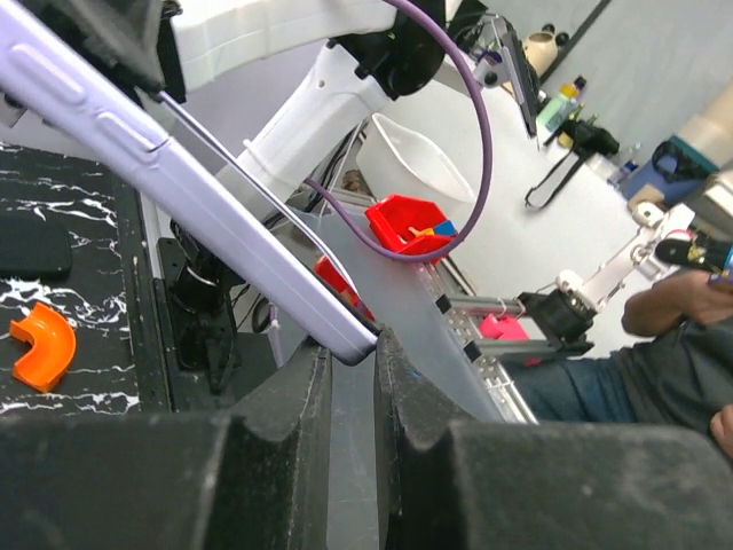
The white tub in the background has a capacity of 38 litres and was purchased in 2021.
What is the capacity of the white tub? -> The white tub has a capacity of 38 litres.
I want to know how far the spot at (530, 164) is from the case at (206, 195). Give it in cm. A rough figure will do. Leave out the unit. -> 253
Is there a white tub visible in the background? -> Yes, a white tub is visible in the background.
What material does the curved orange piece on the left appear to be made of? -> The curved orange piece appears to be made of plastic.
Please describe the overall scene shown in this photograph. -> The photograph shows a tilted view of an indoor workspace, with dark gripper fingers in the foreground and a lavender object extending from them. White robotic arm parts, a purple cable, red containers and a black surface with white marbling are also visible. A seated person is partly in view on the right, near a white table holding assorted items.
